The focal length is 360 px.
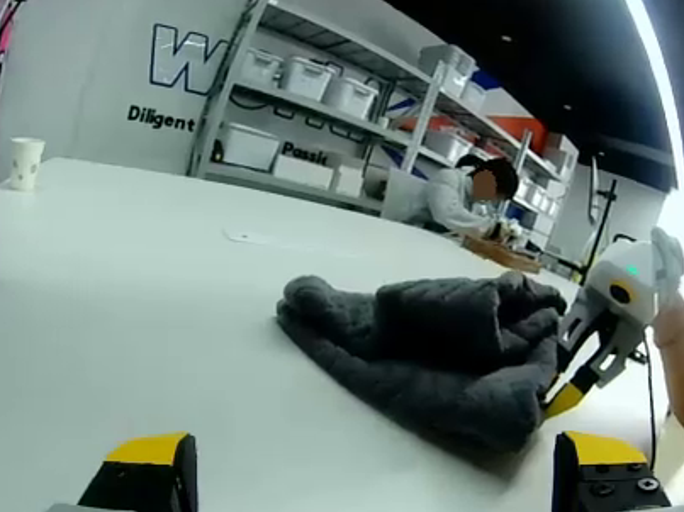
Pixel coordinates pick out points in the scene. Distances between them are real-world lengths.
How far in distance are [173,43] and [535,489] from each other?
2922mm

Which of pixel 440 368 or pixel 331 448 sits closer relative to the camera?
pixel 331 448

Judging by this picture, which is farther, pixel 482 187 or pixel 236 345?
pixel 482 187

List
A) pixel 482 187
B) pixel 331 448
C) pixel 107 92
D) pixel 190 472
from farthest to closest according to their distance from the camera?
pixel 107 92 → pixel 482 187 → pixel 331 448 → pixel 190 472

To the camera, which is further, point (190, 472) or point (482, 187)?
point (482, 187)

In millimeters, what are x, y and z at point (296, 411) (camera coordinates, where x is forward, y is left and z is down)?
(212, 31, 98)

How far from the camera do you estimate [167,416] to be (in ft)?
0.557

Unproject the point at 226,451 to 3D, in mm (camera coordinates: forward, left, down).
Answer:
(161, 63, 101)

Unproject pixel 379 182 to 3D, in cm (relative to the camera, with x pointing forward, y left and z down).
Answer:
(318.2, -32.9, -66.7)

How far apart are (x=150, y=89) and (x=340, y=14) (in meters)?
1.677

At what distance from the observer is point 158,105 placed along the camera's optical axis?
2.218 meters

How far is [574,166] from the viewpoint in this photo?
15.374 ft

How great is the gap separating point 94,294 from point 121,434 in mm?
164

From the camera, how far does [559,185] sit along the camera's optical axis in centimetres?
449.7

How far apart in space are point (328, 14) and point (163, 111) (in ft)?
5.107

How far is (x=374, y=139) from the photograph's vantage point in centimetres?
317.4

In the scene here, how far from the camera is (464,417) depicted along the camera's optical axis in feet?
0.682

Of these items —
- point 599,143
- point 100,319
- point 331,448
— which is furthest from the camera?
point 599,143

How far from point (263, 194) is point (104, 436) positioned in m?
1.049

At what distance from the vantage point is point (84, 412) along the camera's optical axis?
14.3cm

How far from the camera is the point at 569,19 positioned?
2082 millimetres

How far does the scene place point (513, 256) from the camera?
1.309 meters

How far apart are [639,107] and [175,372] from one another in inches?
186.78
